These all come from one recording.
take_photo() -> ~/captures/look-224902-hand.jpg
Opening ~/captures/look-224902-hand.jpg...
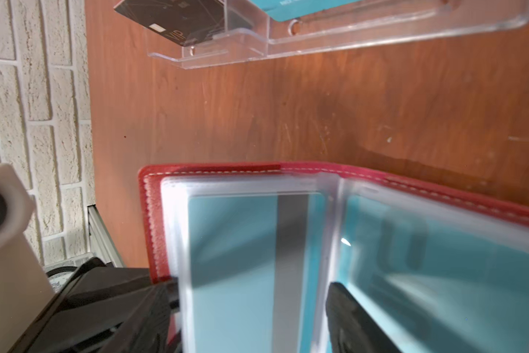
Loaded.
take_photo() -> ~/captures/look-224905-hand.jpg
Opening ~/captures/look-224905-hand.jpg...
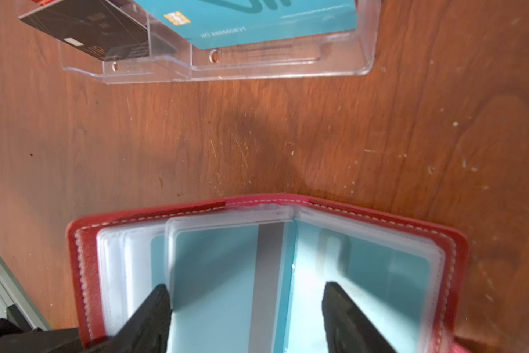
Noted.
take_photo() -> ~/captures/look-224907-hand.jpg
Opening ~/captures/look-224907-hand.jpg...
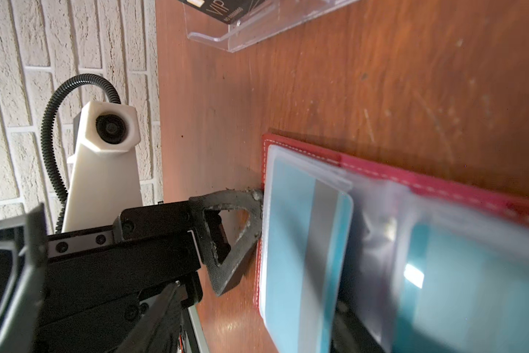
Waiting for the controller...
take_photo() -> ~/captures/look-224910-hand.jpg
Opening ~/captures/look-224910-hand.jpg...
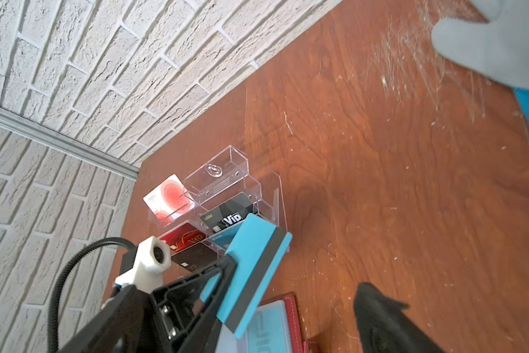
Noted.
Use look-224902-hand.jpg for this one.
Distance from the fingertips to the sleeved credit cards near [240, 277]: 8 millimetres.
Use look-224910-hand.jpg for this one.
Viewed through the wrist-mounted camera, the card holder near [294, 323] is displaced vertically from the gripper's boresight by 175 millimetres down.
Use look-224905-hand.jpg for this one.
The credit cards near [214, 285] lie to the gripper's left.
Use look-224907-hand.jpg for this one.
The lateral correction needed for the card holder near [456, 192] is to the right.
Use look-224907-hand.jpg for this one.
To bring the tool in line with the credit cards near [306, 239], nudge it right.
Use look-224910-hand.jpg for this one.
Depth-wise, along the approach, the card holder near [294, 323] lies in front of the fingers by 96 millimetres.
